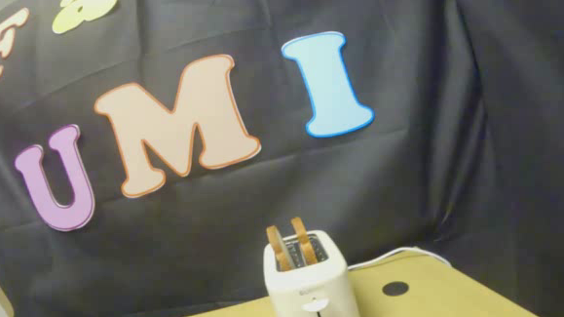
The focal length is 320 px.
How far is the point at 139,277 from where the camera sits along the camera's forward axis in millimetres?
687

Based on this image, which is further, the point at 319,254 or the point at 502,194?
the point at 502,194

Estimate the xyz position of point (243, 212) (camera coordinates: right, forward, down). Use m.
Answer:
(-0.095, 0.741, 0.145)

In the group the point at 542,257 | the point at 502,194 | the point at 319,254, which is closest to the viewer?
the point at 319,254

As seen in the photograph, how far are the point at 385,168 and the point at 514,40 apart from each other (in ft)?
1.899

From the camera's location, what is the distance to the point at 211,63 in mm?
760

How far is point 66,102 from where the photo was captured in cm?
68.8

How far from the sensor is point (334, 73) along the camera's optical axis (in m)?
0.778

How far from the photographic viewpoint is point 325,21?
79.3cm

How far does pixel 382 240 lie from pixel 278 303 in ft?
1.420

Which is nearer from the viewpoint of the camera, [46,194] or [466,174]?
[46,194]

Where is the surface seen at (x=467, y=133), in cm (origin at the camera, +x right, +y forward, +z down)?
(52.3, 78.5, -10.7)

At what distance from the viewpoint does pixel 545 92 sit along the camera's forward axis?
579mm

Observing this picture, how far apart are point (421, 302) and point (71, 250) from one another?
2.804 feet

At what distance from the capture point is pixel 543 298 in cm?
58.6

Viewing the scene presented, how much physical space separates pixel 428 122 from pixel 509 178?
0.314 metres

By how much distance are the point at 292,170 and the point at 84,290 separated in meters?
0.674

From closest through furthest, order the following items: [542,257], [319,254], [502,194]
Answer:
[319,254]
[542,257]
[502,194]

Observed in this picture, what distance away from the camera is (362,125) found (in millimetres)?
772

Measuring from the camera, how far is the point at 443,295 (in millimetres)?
504

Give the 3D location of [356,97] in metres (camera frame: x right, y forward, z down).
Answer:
(0.186, 0.778, -0.185)

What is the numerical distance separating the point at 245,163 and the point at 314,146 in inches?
6.75
